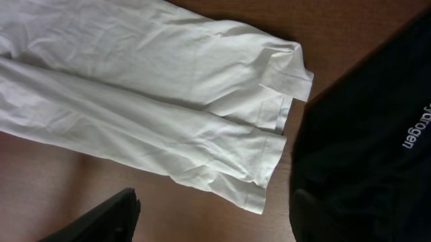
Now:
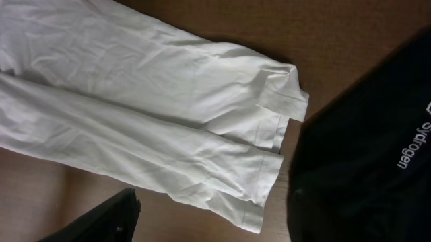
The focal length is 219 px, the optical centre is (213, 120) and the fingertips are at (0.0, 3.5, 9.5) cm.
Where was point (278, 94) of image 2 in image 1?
[282, 73]
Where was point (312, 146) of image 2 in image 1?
[315, 127]
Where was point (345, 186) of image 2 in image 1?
[348, 167]
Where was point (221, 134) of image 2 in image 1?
[224, 115]
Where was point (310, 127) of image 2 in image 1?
[314, 108]
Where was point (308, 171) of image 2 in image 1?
[311, 153]
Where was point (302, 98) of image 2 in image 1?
[306, 77]
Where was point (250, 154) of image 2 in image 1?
[252, 136]
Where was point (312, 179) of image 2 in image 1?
[315, 160]
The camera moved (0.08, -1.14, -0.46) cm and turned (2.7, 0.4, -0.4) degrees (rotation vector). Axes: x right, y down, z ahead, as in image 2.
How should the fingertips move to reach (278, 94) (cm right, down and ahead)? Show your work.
Same point in image 1: (282, 73)
Lens distortion: small
Corrected for the turn = (282, 73) rotated by (-2.7, -0.4, 0.4) degrees = (280, 84)
Parallax in y = 84 - 94 = -10 px
Pixels from centre = 84 - 120 = -36 px
Depth = (focal length * move down - pixels from centre * move ahead) / parallax = (219 * (-1.14) - (-36) * (-0.46)) / (-10) = (-249.66 - 16.56) / (-10) = -266.22 / (-10) = 26.6 cm
Right of the camera = (x - centre x) * depth / focal length = (278 - 213) * 26.6 / 219 = 7.9 cm
Down from the camera = (y - centre y) * depth / focal length = (94 - 120) * 26.6 / 219 = -3.2 cm
Offset = (right, down, depth) - fingertips = (7.9, -3.2, 26.6) - (0.0, 3.5, 9.5) = (7.9, -6.7, 17.1) cm
Between the fingers? no
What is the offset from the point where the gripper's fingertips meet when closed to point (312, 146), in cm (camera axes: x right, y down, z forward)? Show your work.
Same point in image 1: (315, 127)
Lens distortion: small
Corrected for the turn = (315, 127) rotated by (-2.7, -0.4, 0.4) degrees = (313, 138)
Parallax in y = 138 - 146 = -8 px, too small to triangulate
Estimated depth: about 28.5 cm
Right of the camera = (x - centre x) * depth / focal length = (312 - 213) * 28.5 / 219 = 12.9 cm
Down from the camera = (y - centre y) * depth / focal length = (146 - 120) * 28.5 / 219 = 3.4 cm
Offset = (right, down, depth) - fingertips = (12.9, 3.4, 28.5) - (0.0, 3.5, 9.5) = (12.9, -0.1, 19.0) cm
Between the fingers? no
